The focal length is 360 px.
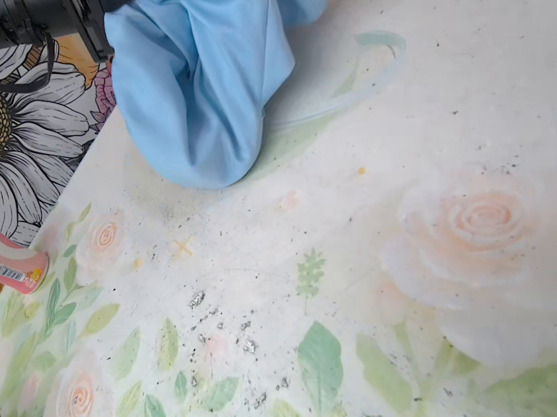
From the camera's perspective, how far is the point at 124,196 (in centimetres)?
43.6

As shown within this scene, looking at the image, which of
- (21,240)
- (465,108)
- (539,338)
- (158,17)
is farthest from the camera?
(21,240)

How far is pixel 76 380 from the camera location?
32.9cm

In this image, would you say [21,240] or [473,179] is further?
[21,240]

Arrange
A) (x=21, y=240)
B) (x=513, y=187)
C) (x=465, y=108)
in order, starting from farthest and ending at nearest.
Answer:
(x=21, y=240), (x=465, y=108), (x=513, y=187)

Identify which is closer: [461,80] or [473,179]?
[473,179]

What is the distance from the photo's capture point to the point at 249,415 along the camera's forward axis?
0.24 meters

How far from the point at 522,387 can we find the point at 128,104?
32.1 cm

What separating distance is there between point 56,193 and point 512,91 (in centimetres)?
61.8

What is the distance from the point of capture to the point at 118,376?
1.008 feet

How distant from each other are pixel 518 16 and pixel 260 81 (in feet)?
0.61

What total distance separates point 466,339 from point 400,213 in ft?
0.27

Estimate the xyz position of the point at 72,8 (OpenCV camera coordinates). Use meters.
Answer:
(-0.161, -0.145, 0.268)

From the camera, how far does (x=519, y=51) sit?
27.7 cm

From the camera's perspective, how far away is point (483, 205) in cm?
24.0

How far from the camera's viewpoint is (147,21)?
30.5cm

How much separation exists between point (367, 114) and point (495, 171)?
104 millimetres

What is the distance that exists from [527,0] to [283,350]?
28.8 centimetres

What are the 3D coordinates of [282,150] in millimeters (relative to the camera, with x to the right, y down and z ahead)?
(0, -48, 341)

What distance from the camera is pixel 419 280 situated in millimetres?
235

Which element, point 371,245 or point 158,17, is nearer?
point 371,245

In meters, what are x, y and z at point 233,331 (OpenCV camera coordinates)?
(-0.038, 0.092, 0.277)

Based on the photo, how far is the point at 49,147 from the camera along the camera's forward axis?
21.69 inches
